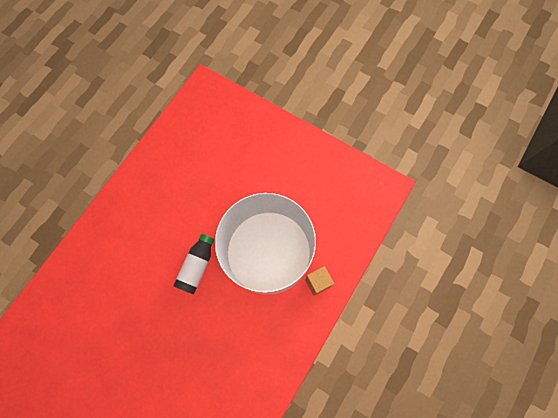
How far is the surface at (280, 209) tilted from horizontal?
approximately 87 deg
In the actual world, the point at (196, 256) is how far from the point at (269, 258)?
approximately 14.7 cm
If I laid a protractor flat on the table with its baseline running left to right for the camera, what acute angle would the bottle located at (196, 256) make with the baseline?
approximately 68 deg
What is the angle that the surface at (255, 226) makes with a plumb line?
approximately 90 deg
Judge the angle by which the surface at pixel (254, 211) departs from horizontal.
approximately 87 deg
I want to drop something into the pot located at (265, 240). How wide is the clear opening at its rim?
approximately 17.5 cm
